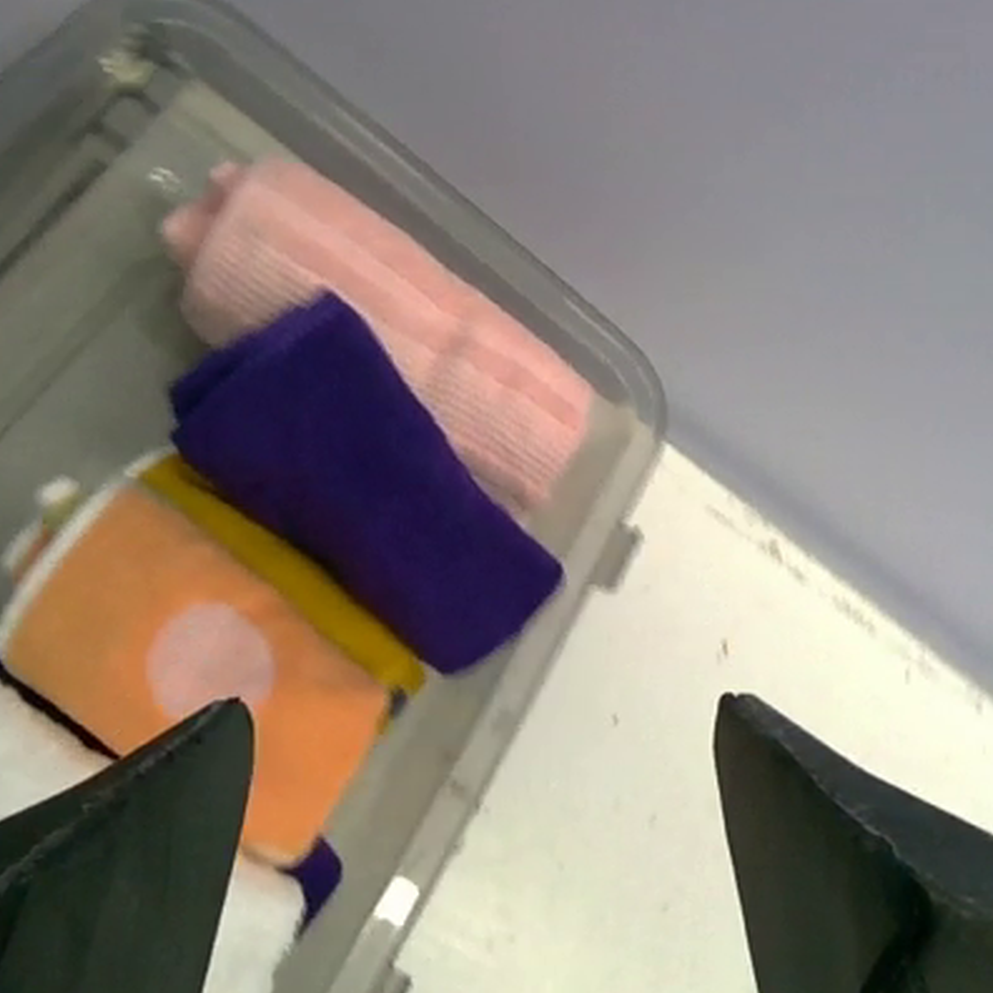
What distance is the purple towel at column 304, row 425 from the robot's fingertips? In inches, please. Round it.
10 inches
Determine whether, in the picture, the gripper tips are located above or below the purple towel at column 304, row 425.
below
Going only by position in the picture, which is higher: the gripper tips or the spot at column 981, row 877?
the gripper tips
